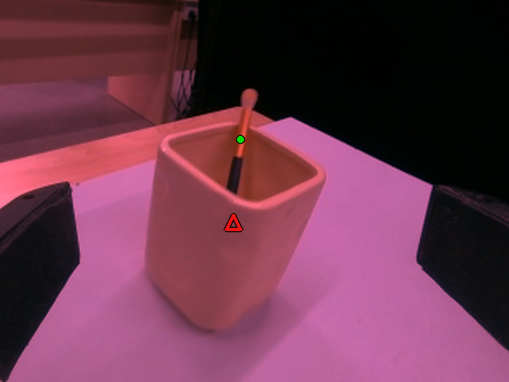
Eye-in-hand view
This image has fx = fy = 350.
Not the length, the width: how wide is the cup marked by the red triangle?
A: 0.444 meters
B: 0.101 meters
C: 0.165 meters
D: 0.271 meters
B
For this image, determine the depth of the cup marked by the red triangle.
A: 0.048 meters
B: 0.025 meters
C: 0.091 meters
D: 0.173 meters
D
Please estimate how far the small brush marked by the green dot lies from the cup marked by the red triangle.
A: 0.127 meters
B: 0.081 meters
B
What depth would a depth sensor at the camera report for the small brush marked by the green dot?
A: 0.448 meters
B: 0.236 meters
B
